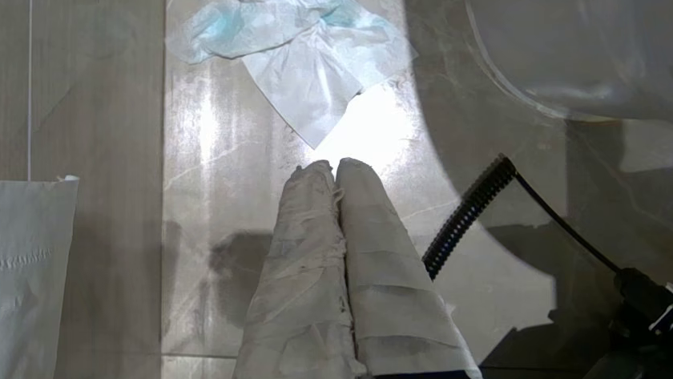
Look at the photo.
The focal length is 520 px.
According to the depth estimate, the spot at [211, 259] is 59.4 cm from the camera.
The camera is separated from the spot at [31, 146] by 31.8 cm.
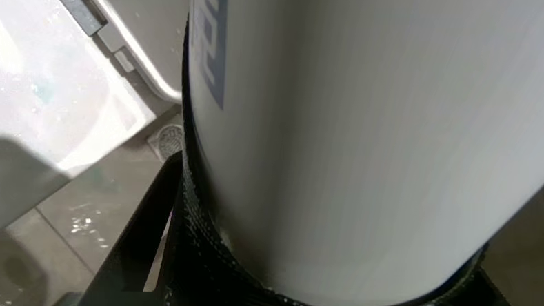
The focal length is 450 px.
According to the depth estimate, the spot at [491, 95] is 4.9 cm from the camera.
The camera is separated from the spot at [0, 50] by 32.5 cm.
